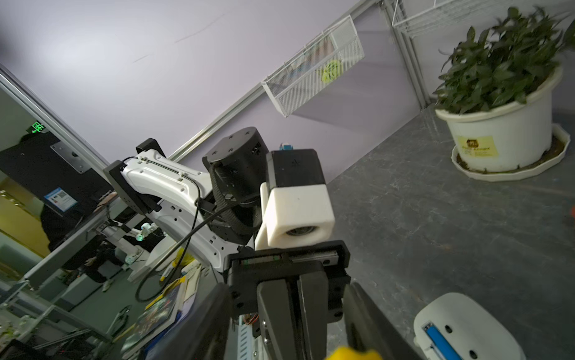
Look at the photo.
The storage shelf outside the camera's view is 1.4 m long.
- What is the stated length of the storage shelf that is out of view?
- 1.4 m.
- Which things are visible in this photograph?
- The photograph shows a potted plant, a robotic arm, a gripper, a white wire basket, a grey tabletop and a white object holding a blue item.
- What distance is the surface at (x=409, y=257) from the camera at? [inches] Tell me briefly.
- Somewhere near 15.9 inches.
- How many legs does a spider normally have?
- Eight legs.
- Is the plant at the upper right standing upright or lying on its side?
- It is standing upright.
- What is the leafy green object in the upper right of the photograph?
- A potted plant.
